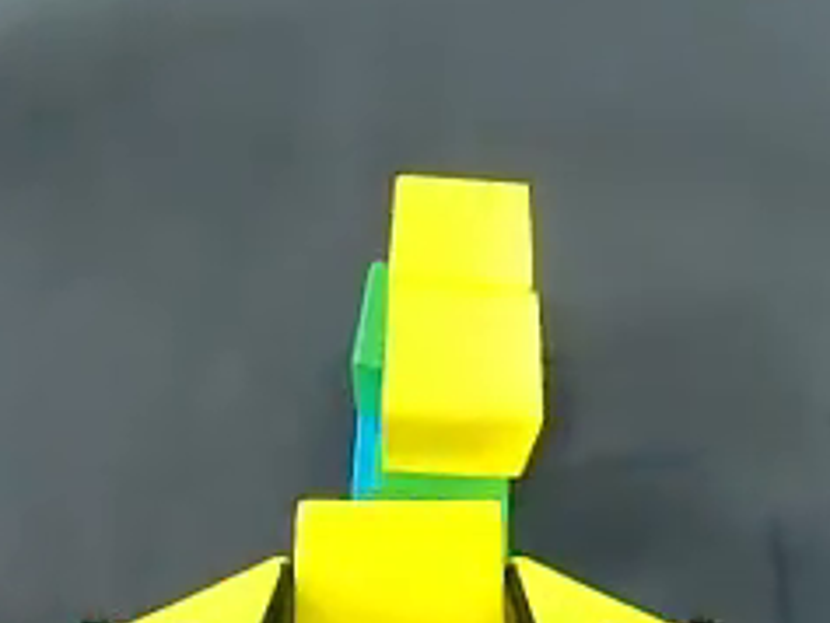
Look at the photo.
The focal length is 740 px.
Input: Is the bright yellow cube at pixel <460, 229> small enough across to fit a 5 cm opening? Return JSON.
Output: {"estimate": true}
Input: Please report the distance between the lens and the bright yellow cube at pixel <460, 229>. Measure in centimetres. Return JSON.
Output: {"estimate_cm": 15.7}
